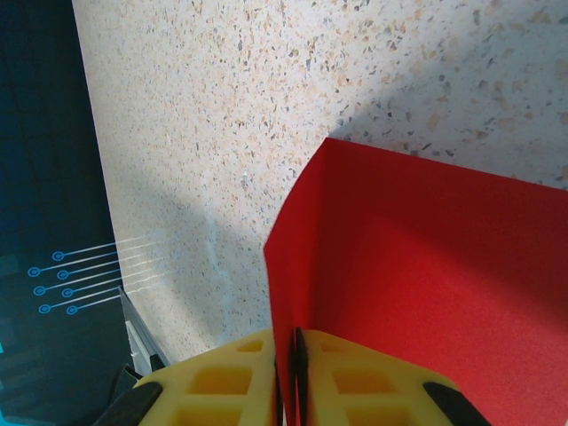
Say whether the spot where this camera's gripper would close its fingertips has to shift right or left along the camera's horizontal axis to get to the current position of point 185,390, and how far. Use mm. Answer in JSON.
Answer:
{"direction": "left", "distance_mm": 19}

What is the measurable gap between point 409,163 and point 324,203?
0.04m

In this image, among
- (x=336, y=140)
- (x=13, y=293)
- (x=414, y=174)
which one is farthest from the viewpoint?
(x=13, y=293)

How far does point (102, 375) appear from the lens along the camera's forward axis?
0.71m

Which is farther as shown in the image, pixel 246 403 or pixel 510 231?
pixel 510 231

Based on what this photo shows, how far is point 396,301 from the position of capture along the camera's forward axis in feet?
0.40

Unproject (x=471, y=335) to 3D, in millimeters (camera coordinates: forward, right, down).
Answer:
(102, 55, 35)

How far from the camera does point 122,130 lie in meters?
0.40

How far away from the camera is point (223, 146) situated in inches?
8.36

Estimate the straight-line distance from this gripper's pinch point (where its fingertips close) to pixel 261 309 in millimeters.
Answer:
126

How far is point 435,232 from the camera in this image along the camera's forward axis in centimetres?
10.5

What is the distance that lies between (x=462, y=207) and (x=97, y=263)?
685 millimetres

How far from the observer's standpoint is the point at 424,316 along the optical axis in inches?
4.48

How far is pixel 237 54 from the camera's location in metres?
0.18

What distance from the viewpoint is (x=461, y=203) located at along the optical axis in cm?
9.7

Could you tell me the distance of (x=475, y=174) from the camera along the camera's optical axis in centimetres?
9.4

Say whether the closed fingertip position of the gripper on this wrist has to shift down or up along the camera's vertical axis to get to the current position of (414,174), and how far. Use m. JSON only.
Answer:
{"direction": "up", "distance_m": 0.048}

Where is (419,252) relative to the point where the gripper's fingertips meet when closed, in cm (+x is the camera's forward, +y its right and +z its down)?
(1.8, 4.1, -2.3)

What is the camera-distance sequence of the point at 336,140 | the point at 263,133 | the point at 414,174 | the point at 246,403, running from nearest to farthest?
1. the point at 246,403
2. the point at 414,174
3. the point at 336,140
4. the point at 263,133

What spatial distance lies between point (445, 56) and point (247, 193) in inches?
5.02

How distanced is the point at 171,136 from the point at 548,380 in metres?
0.27

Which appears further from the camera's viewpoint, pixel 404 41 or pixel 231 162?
pixel 231 162

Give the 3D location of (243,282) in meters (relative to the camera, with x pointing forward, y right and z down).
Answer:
(0.228, -0.027, 0.043)

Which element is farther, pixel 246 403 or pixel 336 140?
pixel 336 140

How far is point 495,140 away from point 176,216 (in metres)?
0.27

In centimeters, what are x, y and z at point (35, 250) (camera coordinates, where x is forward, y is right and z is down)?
(58.5, -42.4, 5.8)

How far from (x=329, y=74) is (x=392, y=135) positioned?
37 millimetres
